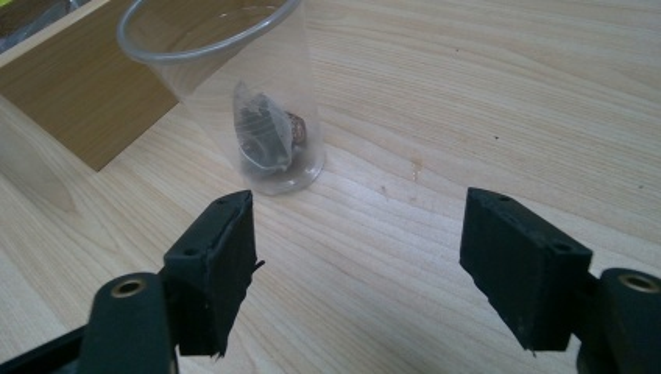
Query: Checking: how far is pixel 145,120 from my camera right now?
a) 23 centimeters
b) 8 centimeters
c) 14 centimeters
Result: a
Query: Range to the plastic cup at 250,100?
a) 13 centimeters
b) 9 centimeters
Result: a
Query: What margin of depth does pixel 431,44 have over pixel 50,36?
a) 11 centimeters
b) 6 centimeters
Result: b
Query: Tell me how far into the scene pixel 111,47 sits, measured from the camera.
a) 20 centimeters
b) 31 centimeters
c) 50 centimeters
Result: a
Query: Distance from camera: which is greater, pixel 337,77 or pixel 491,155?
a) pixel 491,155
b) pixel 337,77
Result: b
